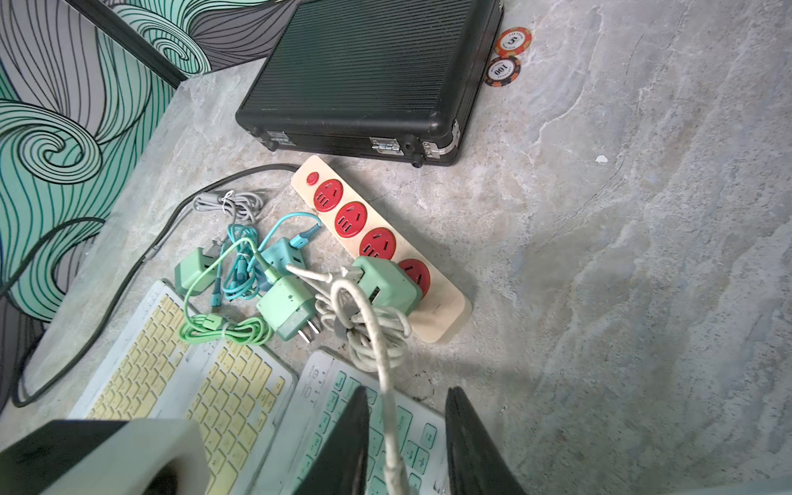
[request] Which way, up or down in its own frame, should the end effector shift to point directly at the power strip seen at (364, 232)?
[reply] Down
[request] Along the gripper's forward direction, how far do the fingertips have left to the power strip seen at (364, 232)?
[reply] 18.2 cm
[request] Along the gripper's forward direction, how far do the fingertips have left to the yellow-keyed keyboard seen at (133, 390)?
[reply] 16.4 cm
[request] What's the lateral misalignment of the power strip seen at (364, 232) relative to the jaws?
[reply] 3.9 cm left
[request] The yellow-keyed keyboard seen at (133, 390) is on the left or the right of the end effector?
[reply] Left
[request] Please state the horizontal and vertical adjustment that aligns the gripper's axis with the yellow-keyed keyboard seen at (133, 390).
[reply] 33.2 cm left / 21.3 cm down
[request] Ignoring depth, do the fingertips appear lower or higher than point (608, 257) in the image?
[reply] Lower
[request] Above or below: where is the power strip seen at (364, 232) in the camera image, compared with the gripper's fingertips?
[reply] Above
